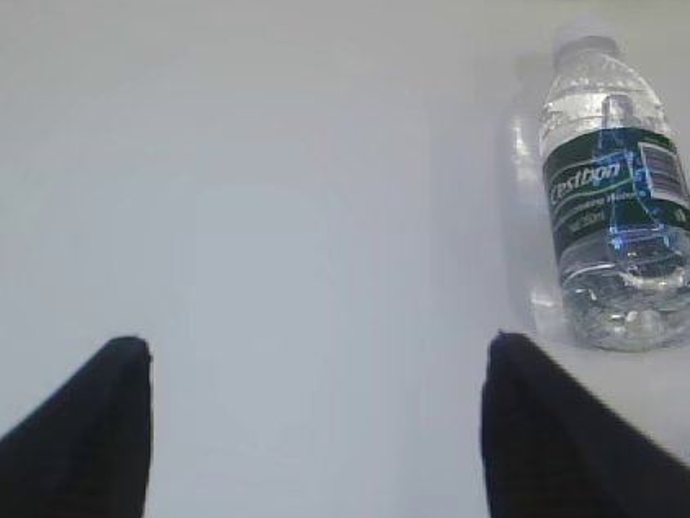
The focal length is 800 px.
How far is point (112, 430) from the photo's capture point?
0.328 feet

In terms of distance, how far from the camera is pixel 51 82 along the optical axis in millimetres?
490

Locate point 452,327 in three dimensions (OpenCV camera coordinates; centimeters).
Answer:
(5.0, 3.2, 38.3)

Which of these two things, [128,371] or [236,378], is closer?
[128,371]

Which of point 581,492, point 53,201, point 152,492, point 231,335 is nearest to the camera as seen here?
point 581,492

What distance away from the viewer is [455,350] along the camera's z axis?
1.238 ft

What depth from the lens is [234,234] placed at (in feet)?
1.375

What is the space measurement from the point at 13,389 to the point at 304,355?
13.8 cm

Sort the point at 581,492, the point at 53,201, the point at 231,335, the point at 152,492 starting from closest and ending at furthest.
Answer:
1. the point at 581,492
2. the point at 152,492
3. the point at 231,335
4. the point at 53,201

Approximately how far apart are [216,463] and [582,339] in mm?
171

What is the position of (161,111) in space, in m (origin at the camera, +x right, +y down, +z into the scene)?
(-0.110, -0.088, 0.470)

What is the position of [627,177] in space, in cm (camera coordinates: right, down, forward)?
(12.2, -3.6, 35.7)

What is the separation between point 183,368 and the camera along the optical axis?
380 millimetres

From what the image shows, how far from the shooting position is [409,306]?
39.0 cm

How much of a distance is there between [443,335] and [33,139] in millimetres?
266

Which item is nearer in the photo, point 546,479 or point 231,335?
point 546,479

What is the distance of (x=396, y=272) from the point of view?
0.401 meters

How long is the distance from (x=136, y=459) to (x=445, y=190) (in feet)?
1.082

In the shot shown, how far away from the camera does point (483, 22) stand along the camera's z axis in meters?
0.492

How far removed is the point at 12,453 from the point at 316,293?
0.312m

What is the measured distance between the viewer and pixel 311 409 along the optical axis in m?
0.366

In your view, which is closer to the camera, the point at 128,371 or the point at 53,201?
the point at 128,371

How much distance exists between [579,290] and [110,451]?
0.278 metres
